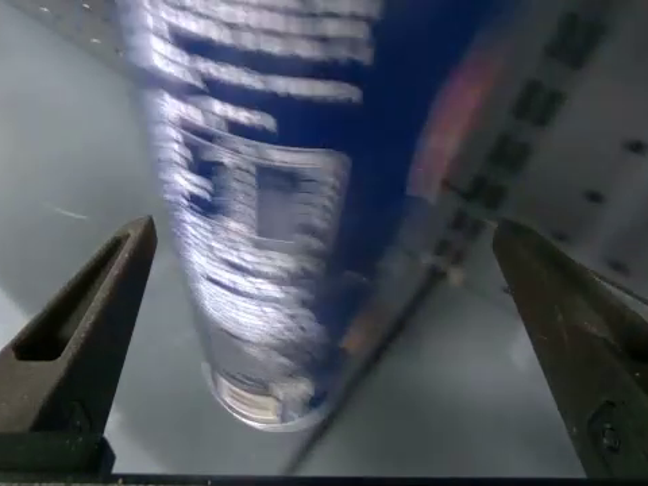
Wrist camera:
[request] In this picture, how far from the camera is the spot at pixel (x=643, y=157), in cm? Round it.
[reply] Approximately 16 cm.
[request] closer to camera: the spot at pixel (x=602, y=459) or the spot at pixel (x=520, y=58)?
[reply] The spot at pixel (x=602, y=459).
[request] hey which is further back, the spot at pixel (x=11, y=93) or the spot at pixel (x=169, y=419)
[reply] The spot at pixel (x=11, y=93).
[request] What depth does the camera see the spot at pixel (x=531, y=401) at, in cm? Round it.
[reply] Approximately 23 cm.
[request] What's the depth of the spot at pixel (x=159, y=463) in this frame, in cm? Round it.
[reply] Approximately 20 cm.
[request] How far is the spot at pixel (x=169, y=419) located from the spot at pixel (x=602, y=459), in cm? Round it.
[reply] Approximately 18 cm.
